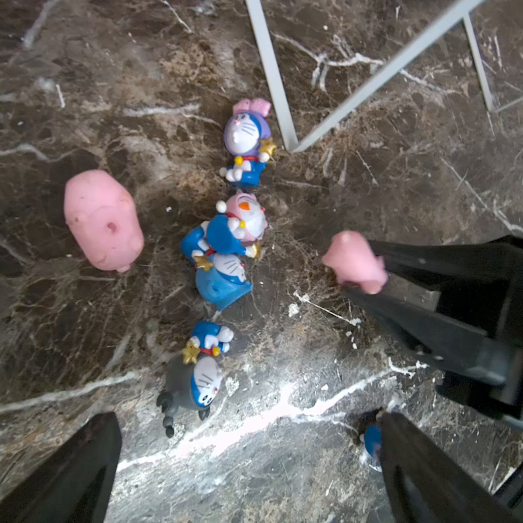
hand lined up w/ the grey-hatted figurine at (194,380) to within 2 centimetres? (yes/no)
no
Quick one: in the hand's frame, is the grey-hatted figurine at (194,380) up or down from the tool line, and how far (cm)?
down: 2.8 centimetres
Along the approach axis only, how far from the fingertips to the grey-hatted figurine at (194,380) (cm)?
around 4.4 centimetres
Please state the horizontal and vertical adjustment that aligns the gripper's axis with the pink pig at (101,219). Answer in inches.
left: 2.7 inches; up: 1.7 inches
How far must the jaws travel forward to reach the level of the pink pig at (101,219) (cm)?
around 6.9 centimetres
